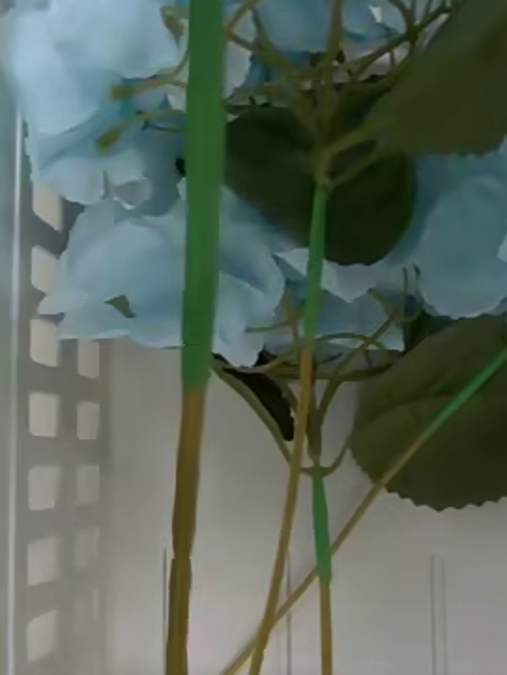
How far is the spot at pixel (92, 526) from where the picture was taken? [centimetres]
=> Depth: 29.5 centimetres.
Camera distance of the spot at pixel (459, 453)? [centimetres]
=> Roughly 28.7 centimetres.
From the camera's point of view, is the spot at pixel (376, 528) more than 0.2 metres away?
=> yes
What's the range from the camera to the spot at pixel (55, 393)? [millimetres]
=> It's 262 millimetres away.
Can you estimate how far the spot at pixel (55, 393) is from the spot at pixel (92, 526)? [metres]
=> About 0.067 metres.
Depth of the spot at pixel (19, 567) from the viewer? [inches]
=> The spot at pixel (19, 567) sits about 9.0 inches away.
